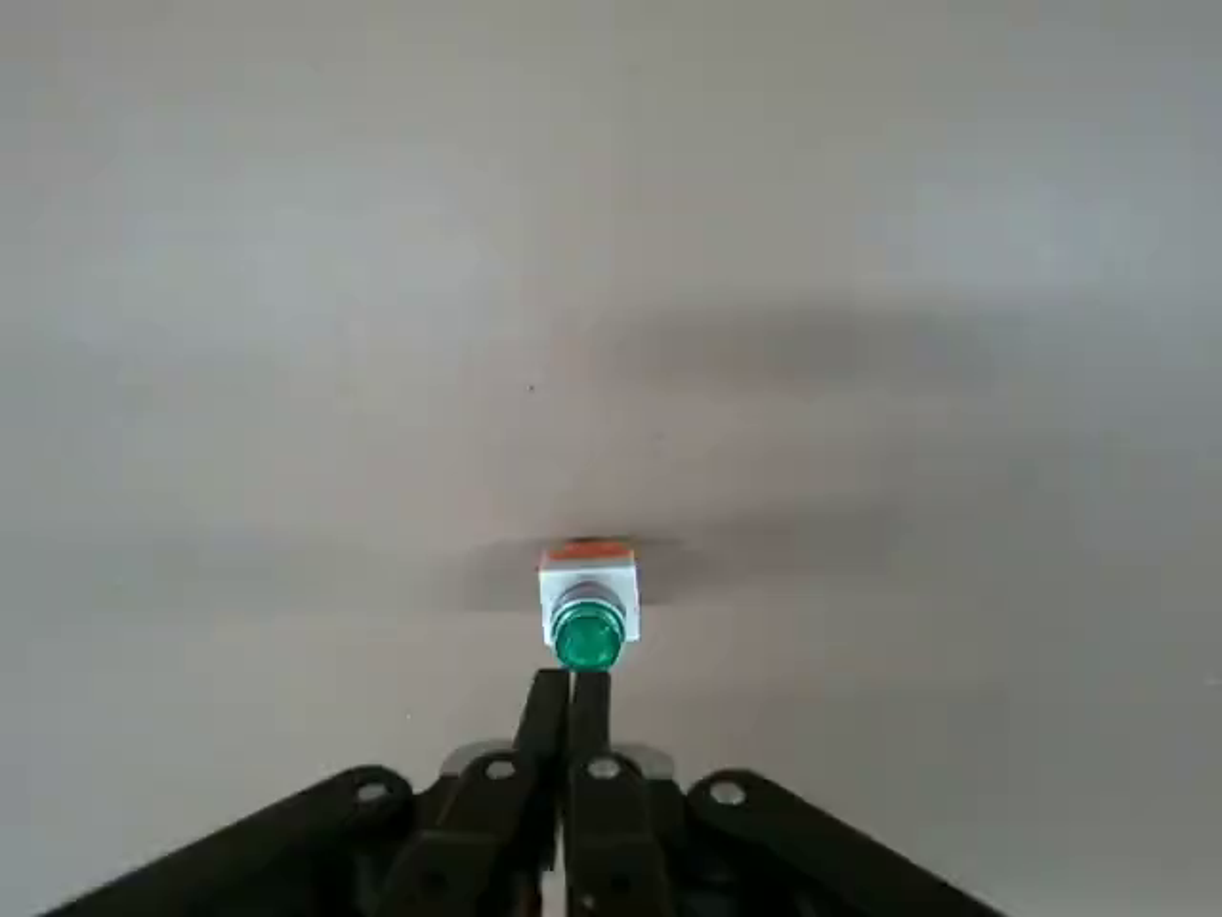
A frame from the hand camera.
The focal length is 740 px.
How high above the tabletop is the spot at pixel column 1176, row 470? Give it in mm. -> Relative to the tabletop, the height of the spot at pixel column 1176, row 470 is 0 mm.
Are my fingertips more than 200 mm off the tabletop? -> Nope.
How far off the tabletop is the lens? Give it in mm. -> The camera is 314 mm above the tabletop.
